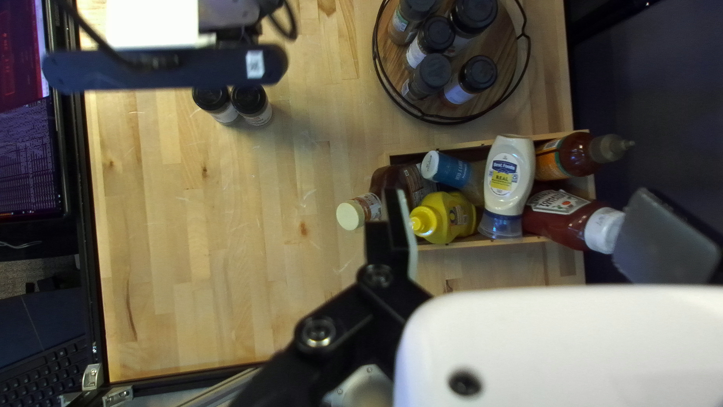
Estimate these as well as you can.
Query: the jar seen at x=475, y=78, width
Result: About 39 mm.
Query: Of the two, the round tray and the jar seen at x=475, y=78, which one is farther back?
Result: The round tray, by depth.
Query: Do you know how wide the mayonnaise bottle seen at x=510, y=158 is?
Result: About 57 mm across.
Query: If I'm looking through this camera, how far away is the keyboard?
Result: Its depth is about 746 mm.
